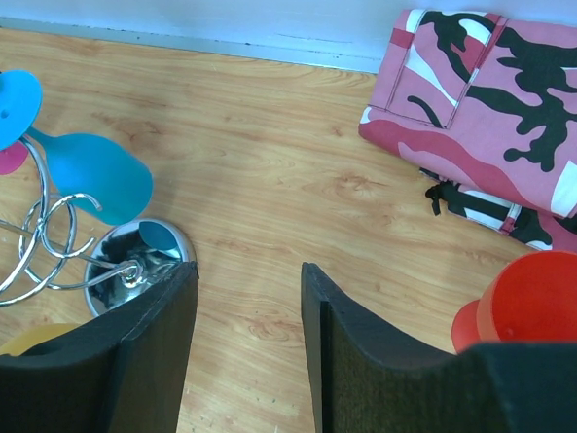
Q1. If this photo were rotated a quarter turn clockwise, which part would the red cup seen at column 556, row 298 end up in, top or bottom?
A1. bottom

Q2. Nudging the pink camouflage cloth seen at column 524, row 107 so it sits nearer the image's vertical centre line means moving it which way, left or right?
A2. left

